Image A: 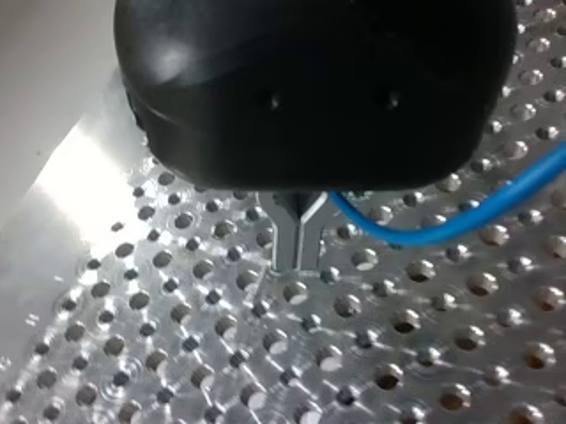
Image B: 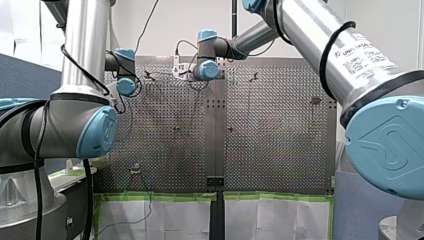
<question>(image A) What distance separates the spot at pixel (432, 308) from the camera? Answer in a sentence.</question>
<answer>I'd say 18.8 centimeters.</answer>
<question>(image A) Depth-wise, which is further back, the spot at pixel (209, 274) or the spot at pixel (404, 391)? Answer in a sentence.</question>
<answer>The spot at pixel (209, 274) is deeper.</answer>
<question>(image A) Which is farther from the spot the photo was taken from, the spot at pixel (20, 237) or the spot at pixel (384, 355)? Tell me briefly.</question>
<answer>Farther: the spot at pixel (20, 237)</answer>
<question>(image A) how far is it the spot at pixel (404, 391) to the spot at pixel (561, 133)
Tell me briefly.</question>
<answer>11.8 centimeters</answer>
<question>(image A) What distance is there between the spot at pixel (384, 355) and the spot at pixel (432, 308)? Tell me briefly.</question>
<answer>roughly 2.4 centimeters</answer>
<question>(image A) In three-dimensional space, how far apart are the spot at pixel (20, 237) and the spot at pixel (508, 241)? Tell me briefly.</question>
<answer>~21.2 centimeters</answer>
